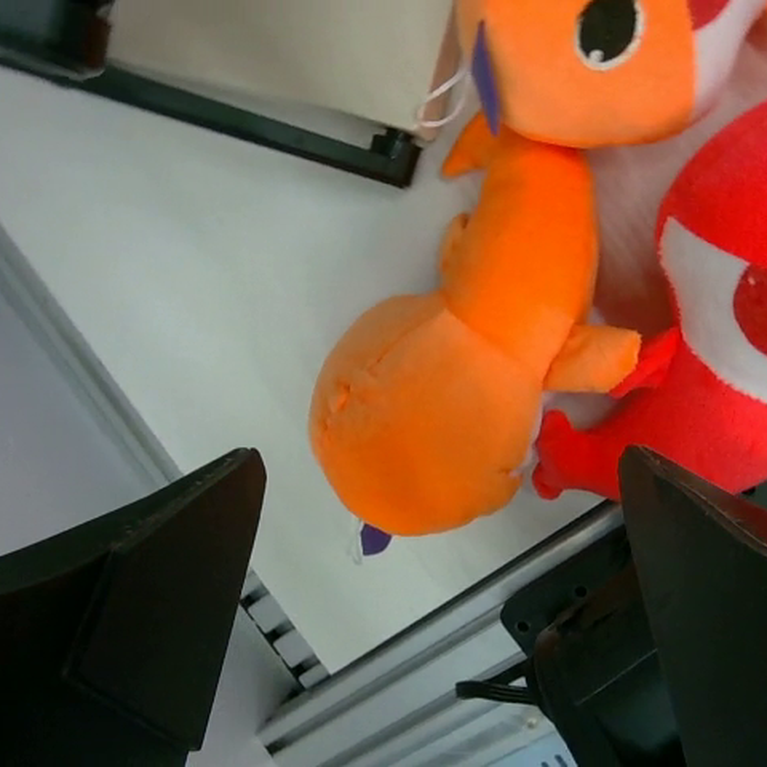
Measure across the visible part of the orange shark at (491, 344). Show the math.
Actual span: about 17.4 cm
Endpoints: (367, 524), (593, 198)
Span in pixels = sqrt((593 - 367)^2 + (524 - 198)^2) = 397 px
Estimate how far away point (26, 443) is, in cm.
43.5
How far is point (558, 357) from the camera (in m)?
0.267
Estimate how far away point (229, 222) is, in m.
0.372
